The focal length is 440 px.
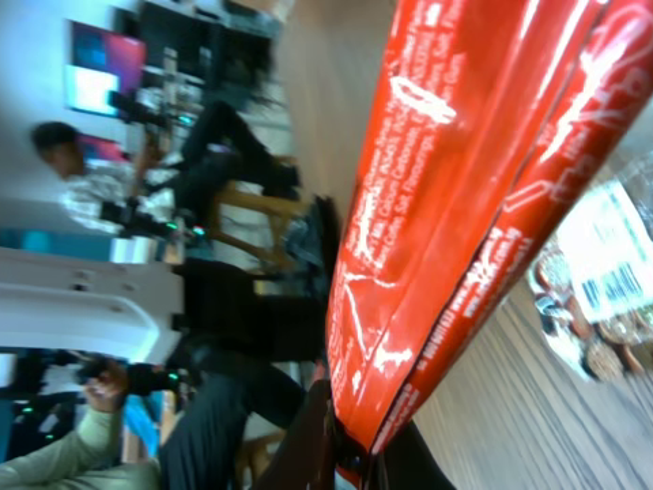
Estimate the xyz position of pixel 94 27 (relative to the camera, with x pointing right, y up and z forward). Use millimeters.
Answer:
(-1262, 1189, 2503)

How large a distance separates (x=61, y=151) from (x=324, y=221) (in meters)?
1.90

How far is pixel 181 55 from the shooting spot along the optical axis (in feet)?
10.10

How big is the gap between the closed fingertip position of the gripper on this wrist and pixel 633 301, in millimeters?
137

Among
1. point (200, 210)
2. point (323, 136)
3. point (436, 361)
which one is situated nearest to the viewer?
point (436, 361)

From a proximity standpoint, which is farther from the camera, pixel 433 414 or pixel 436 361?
pixel 433 414

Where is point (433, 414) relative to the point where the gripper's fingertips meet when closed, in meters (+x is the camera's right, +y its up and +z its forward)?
(0.069, -0.086, 0.213)

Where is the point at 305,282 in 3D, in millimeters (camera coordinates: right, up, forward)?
(-19, -36, 431)

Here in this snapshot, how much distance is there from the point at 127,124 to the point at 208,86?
39.34 inches

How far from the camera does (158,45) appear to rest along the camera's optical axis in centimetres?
295.8

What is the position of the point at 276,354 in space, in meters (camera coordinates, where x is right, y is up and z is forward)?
(-0.043, -0.098, 0.400)

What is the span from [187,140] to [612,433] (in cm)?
196.7

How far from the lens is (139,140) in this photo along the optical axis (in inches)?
88.56

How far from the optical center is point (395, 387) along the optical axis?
6.8cm

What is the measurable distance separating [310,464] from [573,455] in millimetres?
207

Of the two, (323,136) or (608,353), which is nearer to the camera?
(608,353)

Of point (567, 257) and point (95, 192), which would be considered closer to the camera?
point (567, 257)

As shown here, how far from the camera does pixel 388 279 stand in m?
0.07

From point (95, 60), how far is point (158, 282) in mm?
2704

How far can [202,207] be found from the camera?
5.675 ft

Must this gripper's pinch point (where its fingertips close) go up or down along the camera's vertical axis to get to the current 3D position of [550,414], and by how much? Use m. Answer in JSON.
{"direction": "down", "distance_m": 0.055}

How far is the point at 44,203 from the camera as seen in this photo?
354.0 cm

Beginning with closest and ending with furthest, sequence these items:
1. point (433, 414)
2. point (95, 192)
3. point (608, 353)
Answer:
point (608, 353) < point (433, 414) < point (95, 192)

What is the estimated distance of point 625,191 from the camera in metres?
0.17

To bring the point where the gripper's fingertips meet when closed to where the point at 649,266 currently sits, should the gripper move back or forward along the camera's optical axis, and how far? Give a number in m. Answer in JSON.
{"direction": "forward", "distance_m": 0.067}

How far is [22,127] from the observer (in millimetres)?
3246

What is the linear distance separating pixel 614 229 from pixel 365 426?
154 millimetres
